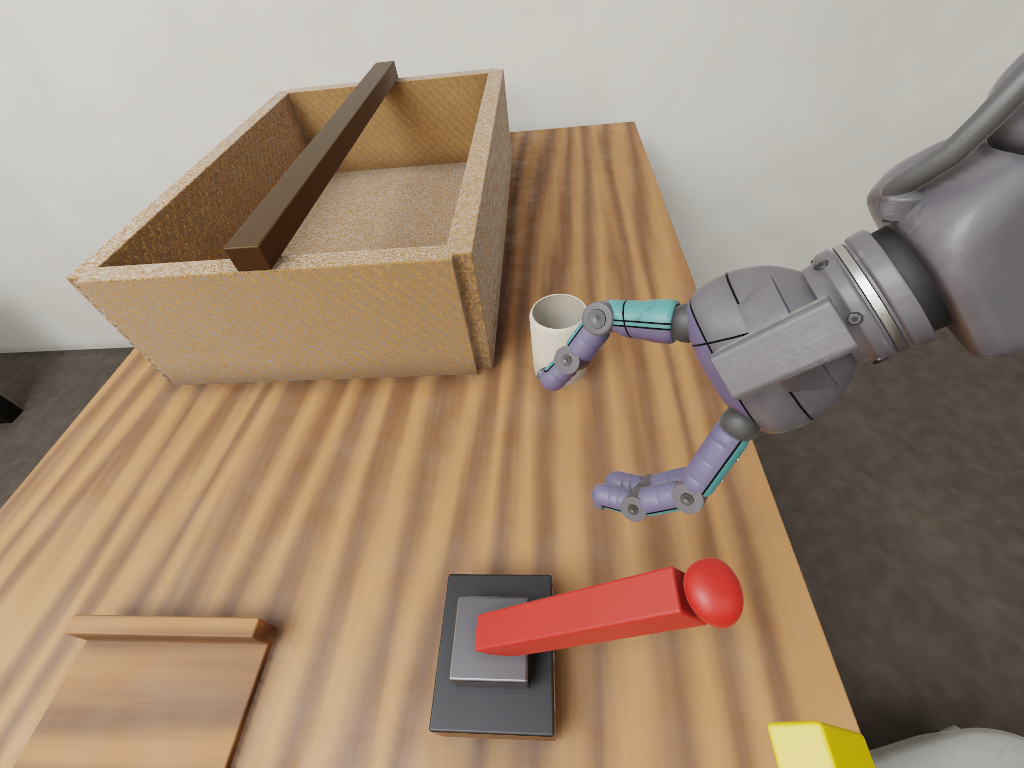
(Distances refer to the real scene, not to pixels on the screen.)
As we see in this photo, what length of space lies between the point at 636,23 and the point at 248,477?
4.006 feet

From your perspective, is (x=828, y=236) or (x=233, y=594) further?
(x=828, y=236)

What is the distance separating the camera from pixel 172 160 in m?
1.321

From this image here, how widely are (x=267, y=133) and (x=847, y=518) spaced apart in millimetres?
1596

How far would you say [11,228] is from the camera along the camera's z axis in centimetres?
151.3

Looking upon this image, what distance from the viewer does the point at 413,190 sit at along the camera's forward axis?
38.10 inches

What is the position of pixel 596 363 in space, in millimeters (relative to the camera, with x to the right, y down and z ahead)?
(112, -27, 604)

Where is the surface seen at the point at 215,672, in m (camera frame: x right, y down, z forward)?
(-0.258, 0.251, 0.396)

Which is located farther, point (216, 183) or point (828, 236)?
point (828, 236)

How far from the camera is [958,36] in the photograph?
3.405ft

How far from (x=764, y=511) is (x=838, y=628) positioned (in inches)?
33.36

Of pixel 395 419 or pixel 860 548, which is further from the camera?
pixel 860 548

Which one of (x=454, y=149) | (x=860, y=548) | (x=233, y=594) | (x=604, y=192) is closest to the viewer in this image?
(x=233, y=594)

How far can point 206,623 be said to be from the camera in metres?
0.397

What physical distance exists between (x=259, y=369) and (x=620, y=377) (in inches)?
19.11

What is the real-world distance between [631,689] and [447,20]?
1309 mm

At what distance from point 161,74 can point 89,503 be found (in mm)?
1186

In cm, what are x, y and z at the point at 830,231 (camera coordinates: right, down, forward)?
(98.6, -47.2, 140.8)

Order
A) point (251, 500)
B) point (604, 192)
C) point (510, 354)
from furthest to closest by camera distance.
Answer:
point (604, 192) > point (510, 354) > point (251, 500)

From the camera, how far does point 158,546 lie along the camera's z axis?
48.9cm

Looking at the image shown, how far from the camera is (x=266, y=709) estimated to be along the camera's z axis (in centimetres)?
38.1

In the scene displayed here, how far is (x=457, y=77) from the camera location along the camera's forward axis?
91.3 centimetres

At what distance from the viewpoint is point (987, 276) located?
0.106 metres
